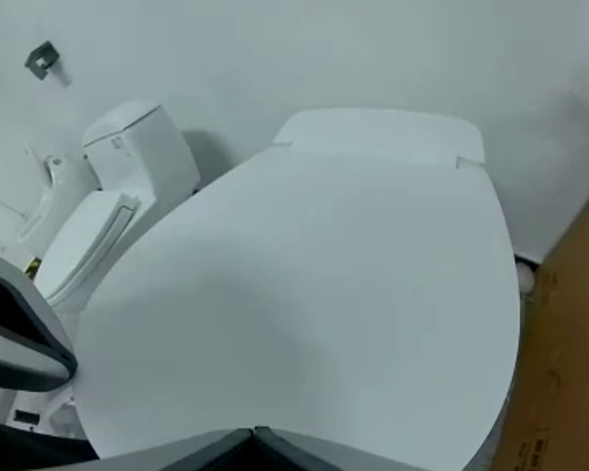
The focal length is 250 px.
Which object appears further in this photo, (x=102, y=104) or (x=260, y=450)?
(x=102, y=104)

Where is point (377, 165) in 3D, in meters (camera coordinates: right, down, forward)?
(0.133, -0.115, 0.412)

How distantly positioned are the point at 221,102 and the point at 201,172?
41.2 centimetres

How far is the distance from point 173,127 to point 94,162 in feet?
1.220

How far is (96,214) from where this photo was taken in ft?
2.154

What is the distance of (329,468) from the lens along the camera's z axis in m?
0.056

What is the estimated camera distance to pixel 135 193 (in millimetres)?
758

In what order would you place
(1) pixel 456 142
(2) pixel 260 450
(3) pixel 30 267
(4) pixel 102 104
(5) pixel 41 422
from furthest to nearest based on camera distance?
(3) pixel 30 267 > (4) pixel 102 104 > (5) pixel 41 422 > (1) pixel 456 142 > (2) pixel 260 450

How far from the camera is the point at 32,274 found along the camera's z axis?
1.444 meters

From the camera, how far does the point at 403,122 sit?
482 millimetres

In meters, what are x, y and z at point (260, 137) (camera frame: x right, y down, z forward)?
(-0.108, -0.339, 0.868)

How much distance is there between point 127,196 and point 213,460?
83.1cm

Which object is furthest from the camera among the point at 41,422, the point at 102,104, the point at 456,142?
the point at 102,104

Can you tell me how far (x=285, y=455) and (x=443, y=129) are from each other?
1.808 ft

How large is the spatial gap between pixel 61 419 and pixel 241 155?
1.366 m

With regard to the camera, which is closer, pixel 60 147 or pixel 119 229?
pixel 119 229

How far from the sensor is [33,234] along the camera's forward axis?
1034 millimetres

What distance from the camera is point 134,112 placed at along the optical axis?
658 millimetres

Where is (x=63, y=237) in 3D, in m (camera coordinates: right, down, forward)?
(-0.782, -0.044, 0.658)

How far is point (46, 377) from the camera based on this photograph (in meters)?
0.085

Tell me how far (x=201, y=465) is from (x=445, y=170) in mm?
457

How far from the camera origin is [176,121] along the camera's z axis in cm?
95.3
